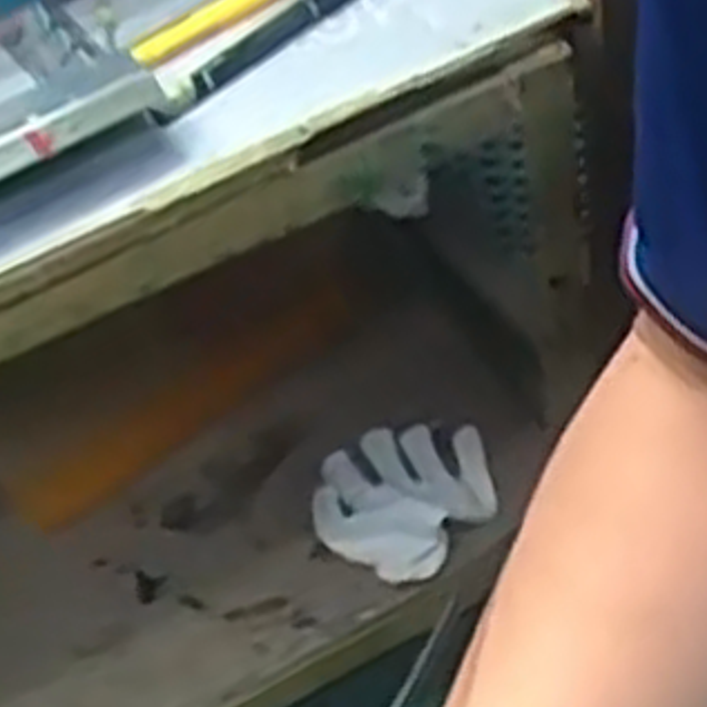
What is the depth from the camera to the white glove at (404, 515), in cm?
95.1
